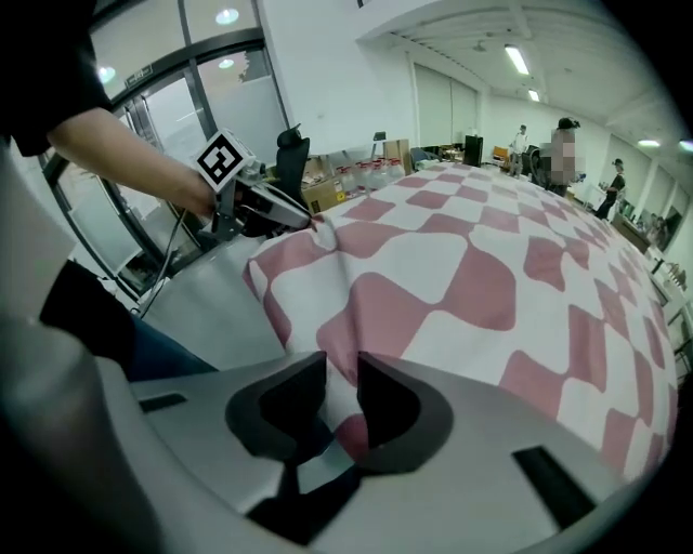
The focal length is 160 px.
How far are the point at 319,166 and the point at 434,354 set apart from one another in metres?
2.077

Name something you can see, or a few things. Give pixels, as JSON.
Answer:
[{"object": "cloth", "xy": [488, 260]}]

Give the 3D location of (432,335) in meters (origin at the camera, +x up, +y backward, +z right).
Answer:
(-0.051, -0.117, 0.069)

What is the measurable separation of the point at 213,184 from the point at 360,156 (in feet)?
7.211

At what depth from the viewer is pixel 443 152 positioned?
117.09 inches

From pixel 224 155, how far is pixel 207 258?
239.6cm

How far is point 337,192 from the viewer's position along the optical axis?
1599 millimetres

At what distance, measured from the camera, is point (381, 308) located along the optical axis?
5.48 inches

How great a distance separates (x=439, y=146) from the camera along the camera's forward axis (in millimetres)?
3038

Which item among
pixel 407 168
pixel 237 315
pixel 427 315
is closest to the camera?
pixel 427 315

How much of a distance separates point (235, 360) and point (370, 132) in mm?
3139

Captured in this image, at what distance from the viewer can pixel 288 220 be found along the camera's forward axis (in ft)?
0.821

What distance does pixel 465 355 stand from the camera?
0.105 m

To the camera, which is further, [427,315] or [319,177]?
[319,177]

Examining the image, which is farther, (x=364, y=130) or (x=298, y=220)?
(x=364, y=130)

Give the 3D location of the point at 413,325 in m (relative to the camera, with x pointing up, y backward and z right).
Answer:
(-0.043, -0.124, 0.055)

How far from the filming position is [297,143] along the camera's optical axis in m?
1.066

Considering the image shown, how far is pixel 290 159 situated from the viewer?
3.768ft
